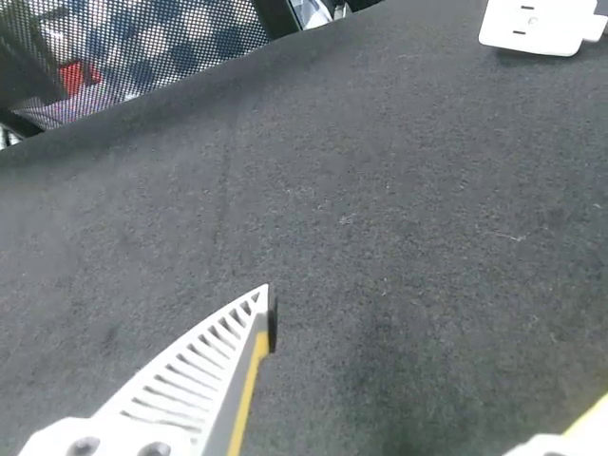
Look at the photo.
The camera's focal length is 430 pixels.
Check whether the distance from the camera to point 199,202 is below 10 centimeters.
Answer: No
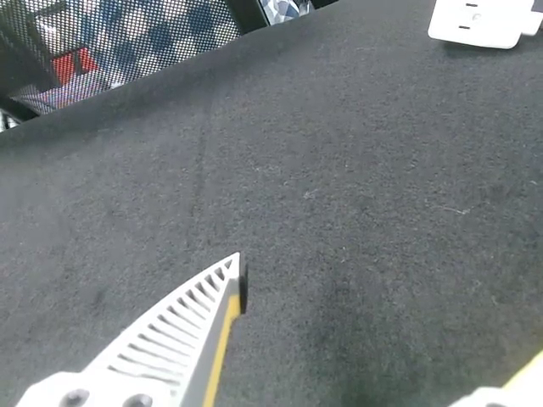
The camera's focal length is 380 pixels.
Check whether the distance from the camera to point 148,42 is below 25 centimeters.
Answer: No
